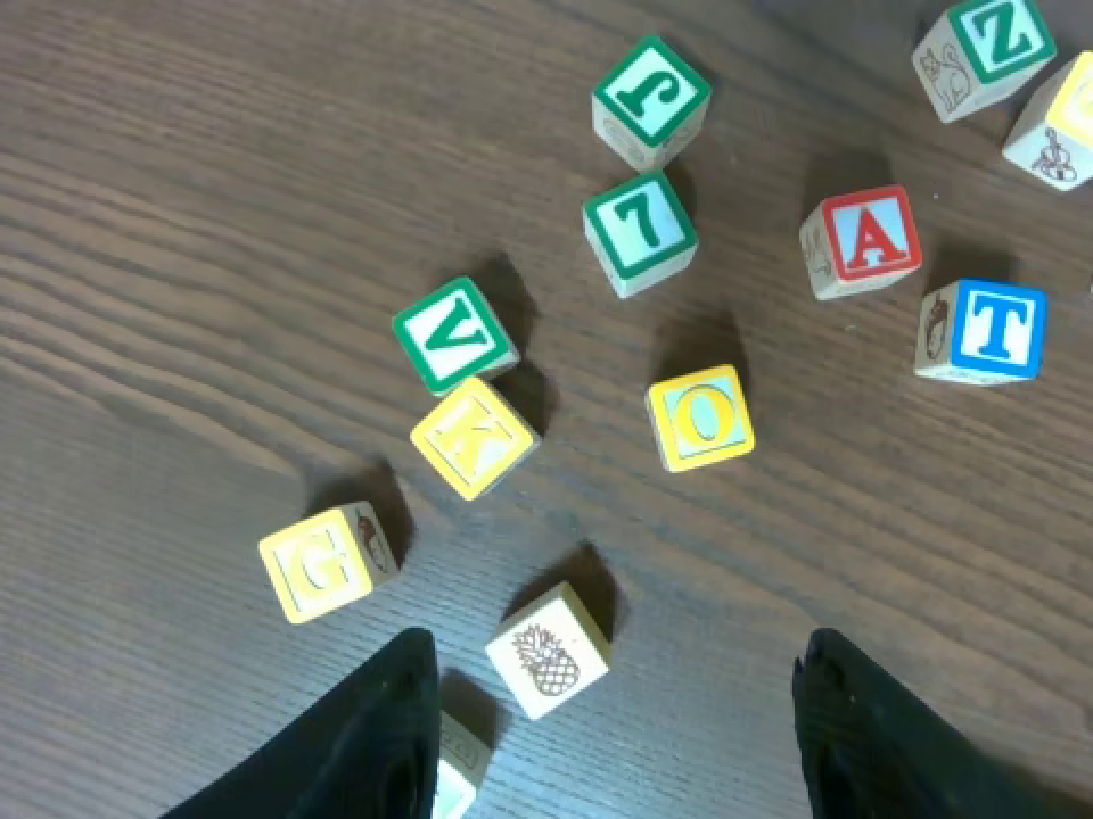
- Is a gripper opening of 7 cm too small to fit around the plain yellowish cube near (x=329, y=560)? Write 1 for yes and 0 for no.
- 0
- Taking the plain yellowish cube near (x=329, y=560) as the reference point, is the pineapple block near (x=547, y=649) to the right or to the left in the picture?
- right
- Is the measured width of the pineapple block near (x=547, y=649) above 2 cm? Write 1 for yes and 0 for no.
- 1
